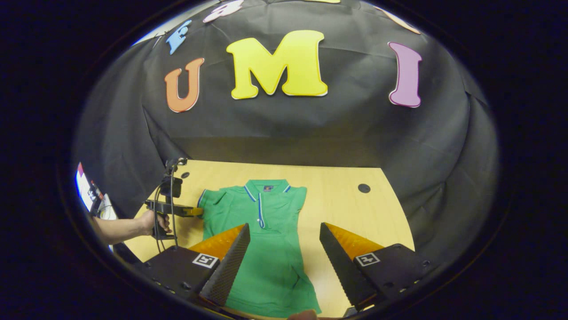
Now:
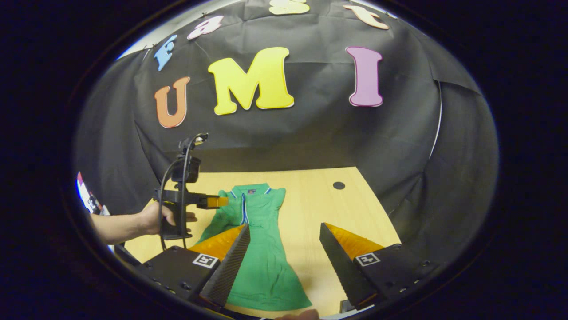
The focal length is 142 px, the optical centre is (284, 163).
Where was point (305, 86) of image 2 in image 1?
[341, 75]
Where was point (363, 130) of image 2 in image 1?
[396, 130]
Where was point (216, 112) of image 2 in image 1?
[234, 96]
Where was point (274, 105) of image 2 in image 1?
[303, 92]
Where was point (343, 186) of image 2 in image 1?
[368, 190]
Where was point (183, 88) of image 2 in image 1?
[197, 70]
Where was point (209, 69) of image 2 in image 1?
[228, 49]
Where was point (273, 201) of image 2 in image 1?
[293, 201]
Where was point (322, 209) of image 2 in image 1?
[345, 213]
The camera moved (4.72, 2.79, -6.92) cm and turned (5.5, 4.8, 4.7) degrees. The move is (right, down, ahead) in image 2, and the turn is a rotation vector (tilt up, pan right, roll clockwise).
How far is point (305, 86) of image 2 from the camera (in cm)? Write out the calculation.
In image 1: (341, 75)
Lens distortion: too large to triangulate
Depth ≈ 45.3 cm
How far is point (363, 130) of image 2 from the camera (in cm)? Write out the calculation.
In image 1: (396, 130)
Lens distortion: too large to triangulate
Depth ≈ 53.6 cm
